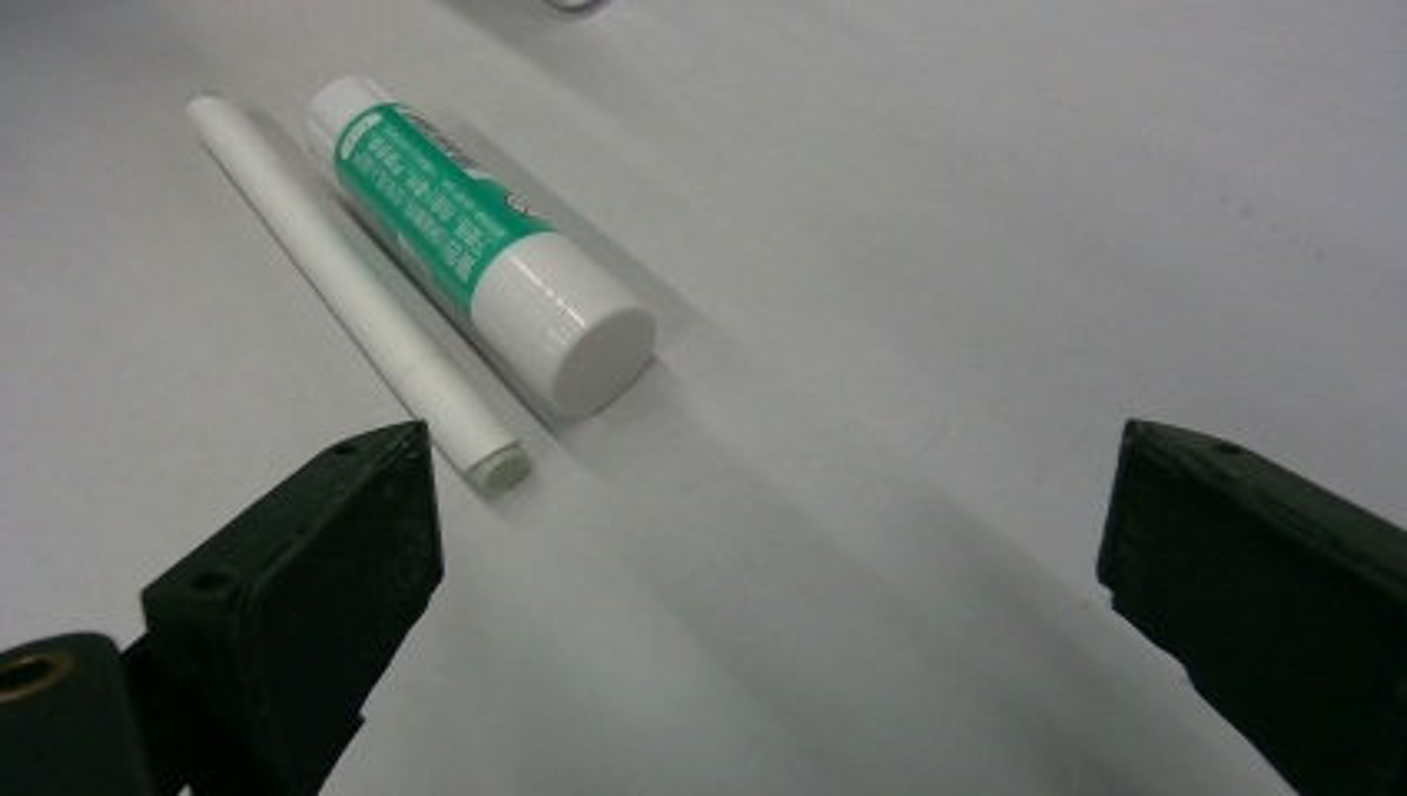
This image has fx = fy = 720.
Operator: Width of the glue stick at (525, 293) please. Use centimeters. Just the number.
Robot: 2.6
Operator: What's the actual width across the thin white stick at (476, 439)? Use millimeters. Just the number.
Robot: 12
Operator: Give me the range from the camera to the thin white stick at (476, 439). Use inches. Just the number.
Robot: 5.3
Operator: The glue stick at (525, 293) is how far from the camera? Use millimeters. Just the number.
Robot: 130
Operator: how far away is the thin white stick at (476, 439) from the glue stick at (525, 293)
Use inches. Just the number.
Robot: 1.1
